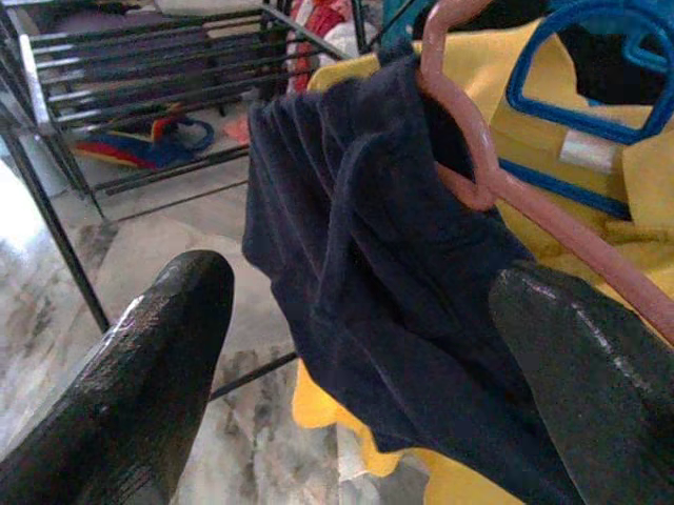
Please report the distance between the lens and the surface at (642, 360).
~6.2 centimeters
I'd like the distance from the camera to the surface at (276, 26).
~90.8 centimeters
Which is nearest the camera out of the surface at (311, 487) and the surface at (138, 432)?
the surface at (138, 432)
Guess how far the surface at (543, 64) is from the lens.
~24.4 centimeters
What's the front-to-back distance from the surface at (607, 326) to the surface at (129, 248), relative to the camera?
~104.2 centimeters
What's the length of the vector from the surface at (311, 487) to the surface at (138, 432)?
~77.0 centimeters
